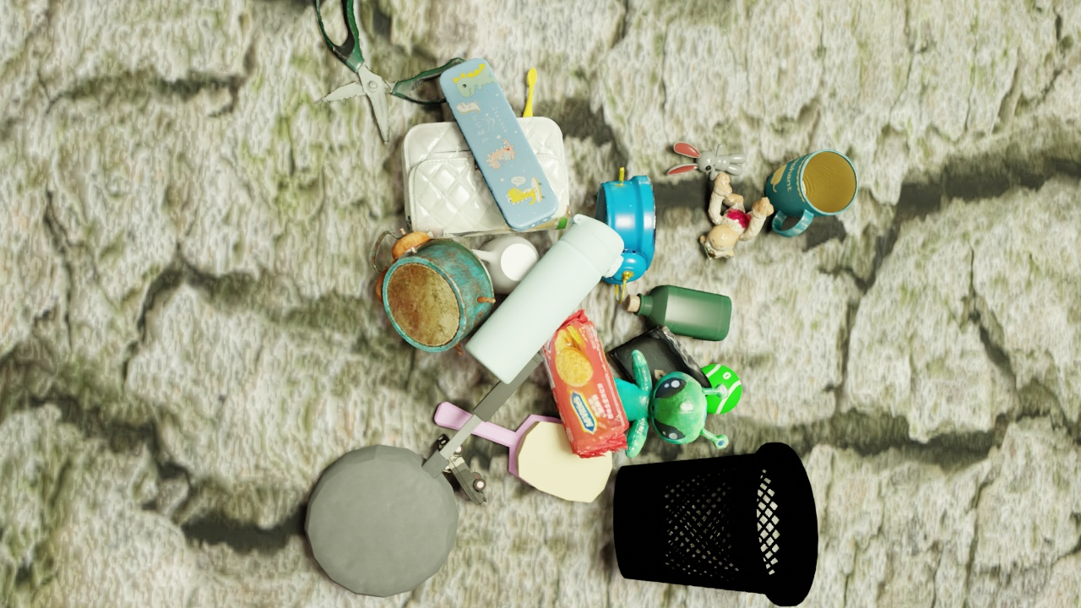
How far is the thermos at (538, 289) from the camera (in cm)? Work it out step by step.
Edges: (609, 227), (487, 370)
Actual size across the line of sight ≈ 20.9 cm
Size in the image = √((609 − 487)² + (370 − 227)²) = 188 px
Focal length ≈ 770 px
Distance from the camera = focal length × actual size / size in the image = 770 × 20.9 / 188 = 85.6 cm
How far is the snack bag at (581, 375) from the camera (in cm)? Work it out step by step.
Edges: (563, 322), (607, 453)
Actual size across the line of sight ≈ 16.6 cm
Size in the image = √((607 − 563)² + (453 − 322)²) = 138 px
Distance from the camera = focal length × actual size / size in the image = 770 × 16.6 / 138 = 92.6 cm
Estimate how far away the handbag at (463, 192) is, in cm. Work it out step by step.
Edges: (402, 175), (569, 175)
Actual size across the line of sight ≈ 19.7 cm
Size in the image = 569 − 402 = 167 px
Distance from the camera = focal length × actual size / size in the image = 770 × 19.7 / 167 = 90.8 cm
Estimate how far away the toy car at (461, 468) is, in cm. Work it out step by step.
Edges: (438, 438), (485, 501)
Actual size across the line of sight ≈ 9.5 cm
Size in the image = √((485 − 438)² + (501 − 438)²) = 79 px
Distance from the camera = focal length × actual size / size in the image = 770 × 9.5 / 79 = 92.6 cm
